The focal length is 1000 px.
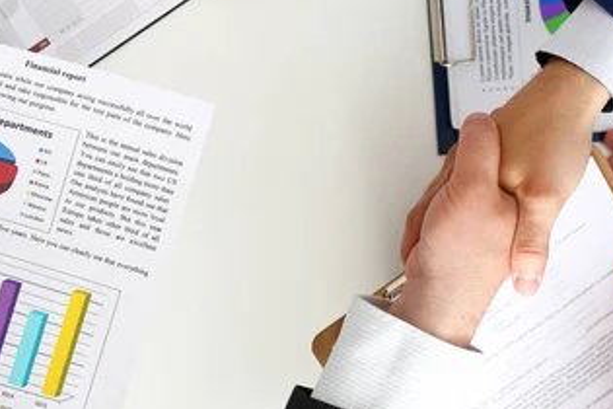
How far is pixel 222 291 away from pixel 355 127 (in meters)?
0.18

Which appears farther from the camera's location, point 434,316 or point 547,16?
point 547,16

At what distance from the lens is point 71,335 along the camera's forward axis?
2.58ft

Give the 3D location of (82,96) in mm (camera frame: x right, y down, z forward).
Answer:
(-178, -86, 788)

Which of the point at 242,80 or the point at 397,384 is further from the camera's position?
the point at 242,80

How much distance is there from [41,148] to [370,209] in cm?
28

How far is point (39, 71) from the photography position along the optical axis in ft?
2.58

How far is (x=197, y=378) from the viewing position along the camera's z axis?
823mm

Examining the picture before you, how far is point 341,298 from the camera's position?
85 centimetres

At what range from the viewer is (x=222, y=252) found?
0.83 meters

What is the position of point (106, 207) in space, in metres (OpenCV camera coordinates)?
(-0.16, 0.00, 0.79)

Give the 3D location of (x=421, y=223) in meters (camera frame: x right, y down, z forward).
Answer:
(0.09, 0.01, 0.79)

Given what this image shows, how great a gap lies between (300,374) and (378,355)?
14 cm

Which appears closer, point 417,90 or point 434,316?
point 434,316

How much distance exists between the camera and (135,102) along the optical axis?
0.79 m

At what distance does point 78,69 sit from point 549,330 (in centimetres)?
44

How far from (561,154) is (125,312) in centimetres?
36

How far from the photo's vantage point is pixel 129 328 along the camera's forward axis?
794mm

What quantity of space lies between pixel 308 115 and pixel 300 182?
0.06 metres

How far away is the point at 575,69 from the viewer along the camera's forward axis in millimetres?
784

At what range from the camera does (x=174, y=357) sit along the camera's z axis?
82 cm
